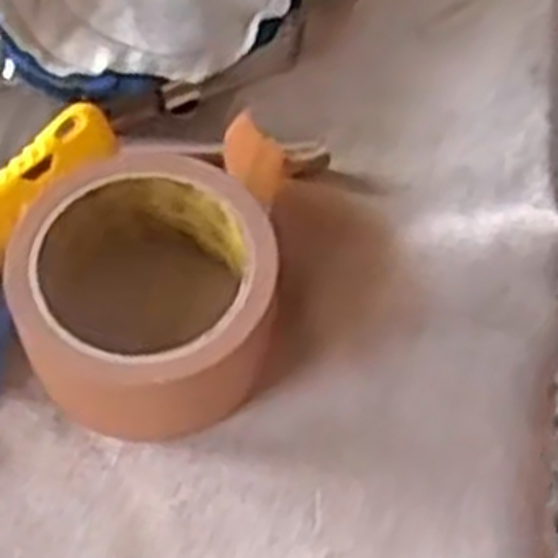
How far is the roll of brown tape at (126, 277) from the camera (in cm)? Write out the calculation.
Opposite edges: (143, 145), (143, 442)
Physical size ≈ 11.2 cm
Apparent size = 442 - 145 = 297 px
Focal length ≈ 1220 px
Depth = focal length * physical size / apparent size = 1220 * 11.2 / 297 = 46.0 cm
